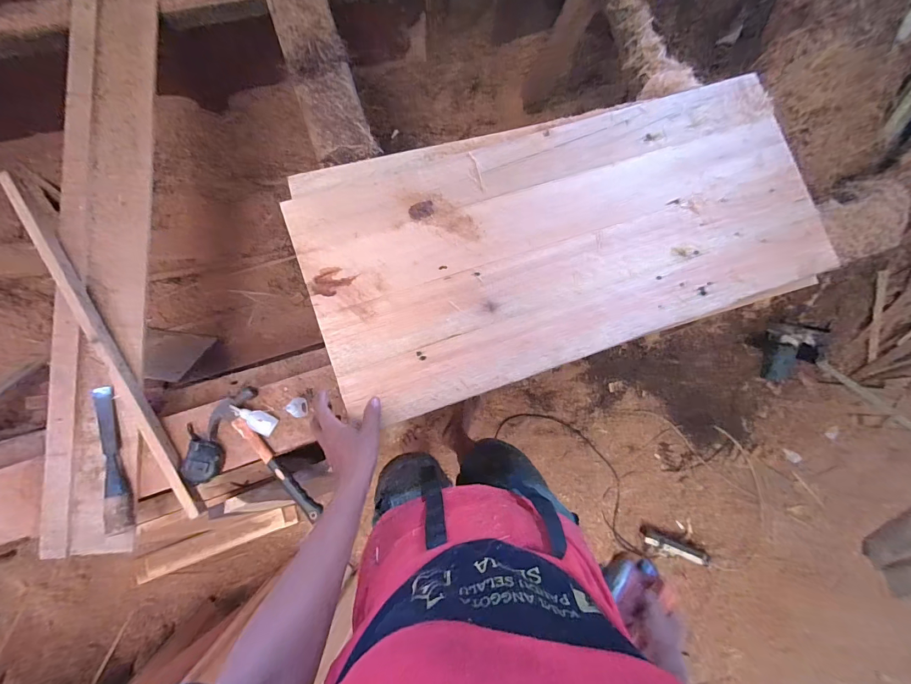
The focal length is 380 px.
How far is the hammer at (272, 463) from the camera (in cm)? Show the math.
Edges: (238, 391), (311, 523)
Physical size across the line of sight ≈ 27.4 cm
Size in pixels = √((311 - 238)² + (523 - 391)²) = 151 px
Depth = focal length · physical size / size in pixels = 380 · 27.4 / 151 = 69.0 cm
